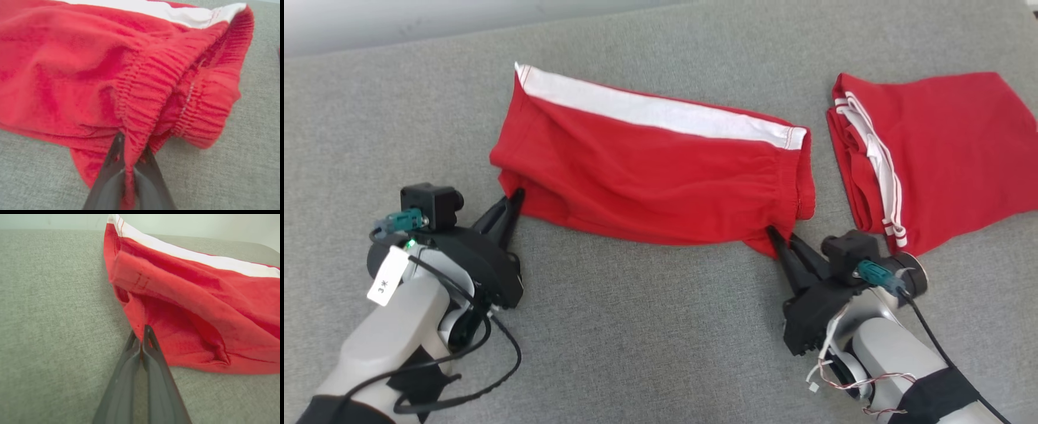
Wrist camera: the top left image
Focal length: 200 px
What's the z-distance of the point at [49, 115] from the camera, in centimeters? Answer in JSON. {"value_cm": 10.7}
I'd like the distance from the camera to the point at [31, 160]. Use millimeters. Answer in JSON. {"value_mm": 100}
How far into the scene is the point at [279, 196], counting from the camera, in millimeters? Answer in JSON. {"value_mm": 90}
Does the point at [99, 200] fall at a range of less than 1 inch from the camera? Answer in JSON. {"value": false}
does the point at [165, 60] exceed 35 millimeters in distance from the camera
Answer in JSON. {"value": true}
